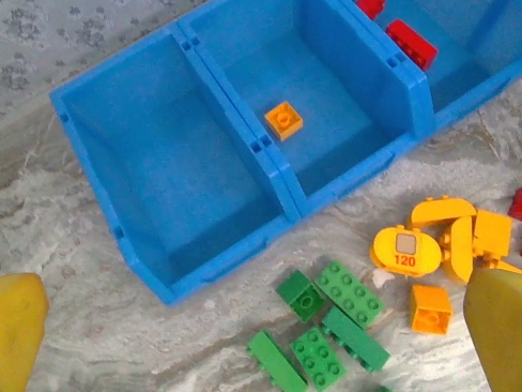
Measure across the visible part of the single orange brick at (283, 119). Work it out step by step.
True span ≈ 3.8 cm
Opposite edges: (274, 107), (293, 133)
Span in the image = √((293 - 274)² + (133 - 107)²) = 32 px
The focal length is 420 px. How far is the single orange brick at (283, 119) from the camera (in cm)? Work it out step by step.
Distance = focal length × true span / span in the image = 420 × 3.8 / 32 = 49.9 cm
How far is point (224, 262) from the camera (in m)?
0.398
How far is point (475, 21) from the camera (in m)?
0.477
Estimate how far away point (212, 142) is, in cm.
50.7
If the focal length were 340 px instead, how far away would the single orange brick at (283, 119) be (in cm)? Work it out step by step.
Distance = focal length × true span / span in the image = 340 × 3.8 / 32 = 40.4 cm
